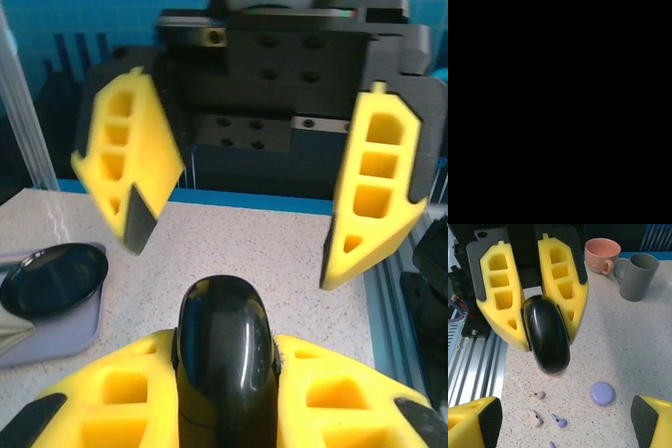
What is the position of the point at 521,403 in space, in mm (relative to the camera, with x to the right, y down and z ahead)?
(-78, 139, 377)

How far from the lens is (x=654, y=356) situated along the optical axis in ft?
1.45

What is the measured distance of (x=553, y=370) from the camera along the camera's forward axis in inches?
3.98

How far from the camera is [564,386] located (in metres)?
0.40

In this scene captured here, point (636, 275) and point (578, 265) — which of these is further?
point (636, 275)

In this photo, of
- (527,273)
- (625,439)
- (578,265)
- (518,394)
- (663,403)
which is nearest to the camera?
(663,403)

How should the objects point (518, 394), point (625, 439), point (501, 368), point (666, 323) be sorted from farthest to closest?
1. point (666, 323)
2. point (501, 368)
3. point (518, 394)
4. point (625, 439)

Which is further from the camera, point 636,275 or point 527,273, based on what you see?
point 636,275

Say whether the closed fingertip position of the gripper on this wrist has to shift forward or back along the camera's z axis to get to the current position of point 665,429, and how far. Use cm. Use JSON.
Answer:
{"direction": "back", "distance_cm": 3.0}

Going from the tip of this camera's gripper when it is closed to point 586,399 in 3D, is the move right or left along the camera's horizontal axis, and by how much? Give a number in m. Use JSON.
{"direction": "right", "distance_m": 0.053}

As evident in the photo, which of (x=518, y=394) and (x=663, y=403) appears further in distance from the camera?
(x=518, y=394)

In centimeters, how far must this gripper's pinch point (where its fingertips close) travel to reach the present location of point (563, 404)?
30.1

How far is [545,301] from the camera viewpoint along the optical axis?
99 millimetres

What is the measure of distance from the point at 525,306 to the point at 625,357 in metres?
0.39

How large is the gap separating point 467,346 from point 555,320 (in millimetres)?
432

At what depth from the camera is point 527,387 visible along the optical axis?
397 millimetres

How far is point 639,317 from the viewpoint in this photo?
1.701ft

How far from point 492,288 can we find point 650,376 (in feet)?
1.34

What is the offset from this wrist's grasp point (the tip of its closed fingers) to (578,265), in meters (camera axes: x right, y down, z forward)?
(0.009, -0.081, 0.024)

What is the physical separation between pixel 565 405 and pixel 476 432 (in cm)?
32.6

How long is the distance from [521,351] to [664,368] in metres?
0.34

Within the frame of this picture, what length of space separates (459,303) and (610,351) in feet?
1.30

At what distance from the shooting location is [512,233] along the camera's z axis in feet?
0.42

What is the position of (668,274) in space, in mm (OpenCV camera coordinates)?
(387, -219, 640)

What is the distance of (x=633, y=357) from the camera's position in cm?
43.9

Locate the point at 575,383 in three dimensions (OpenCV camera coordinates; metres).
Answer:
(0.035, 0.106, 0.402)

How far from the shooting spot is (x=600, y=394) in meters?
0.37
